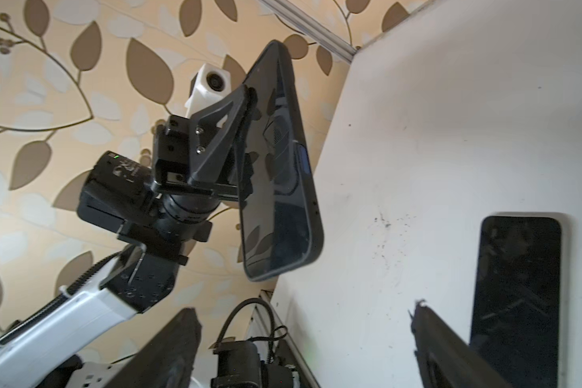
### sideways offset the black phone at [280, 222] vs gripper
0.5 inches to the left

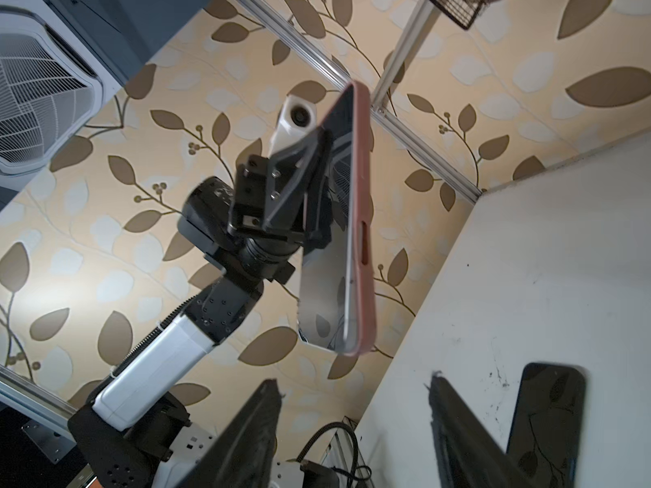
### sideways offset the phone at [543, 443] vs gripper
8.5 inches to the right

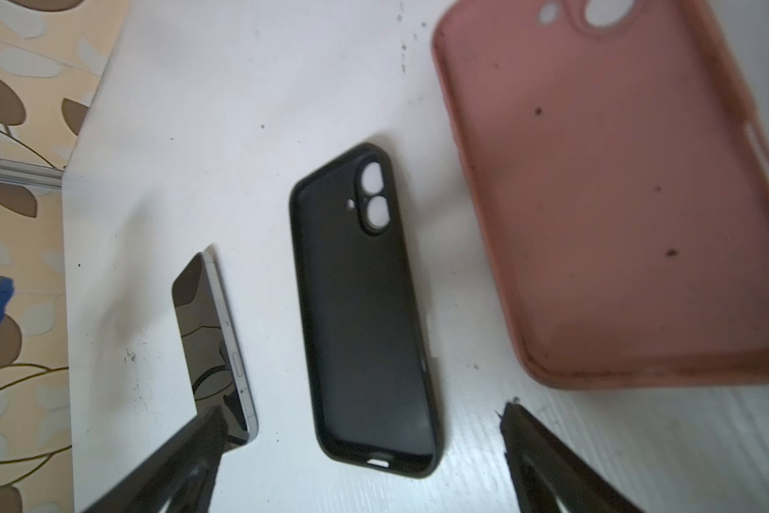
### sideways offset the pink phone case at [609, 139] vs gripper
3.3 inches to the right

